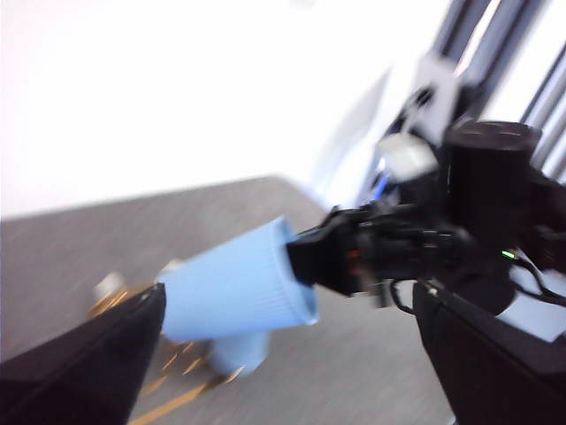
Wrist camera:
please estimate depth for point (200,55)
around 87 cm
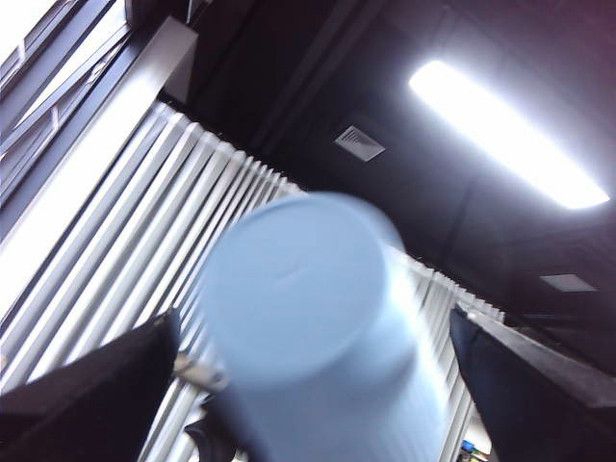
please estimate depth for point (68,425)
around 8 cm
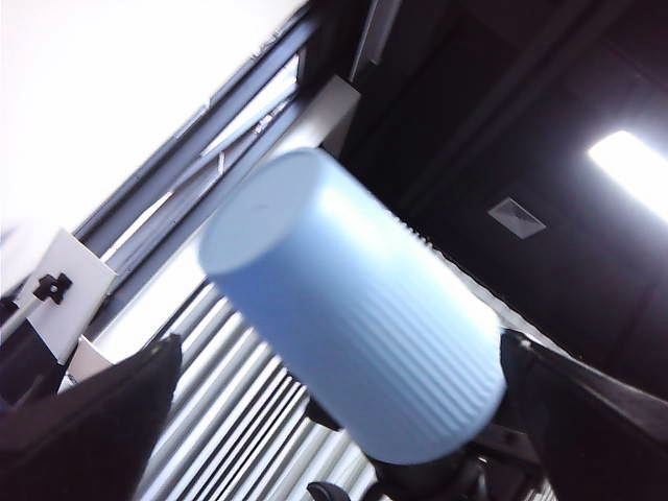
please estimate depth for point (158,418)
around 12 cm
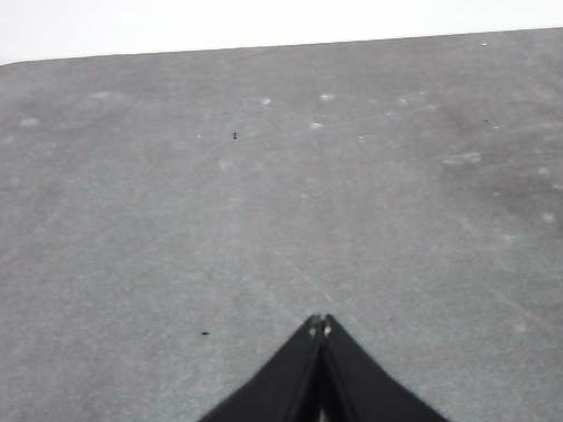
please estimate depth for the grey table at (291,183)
around 40 cm
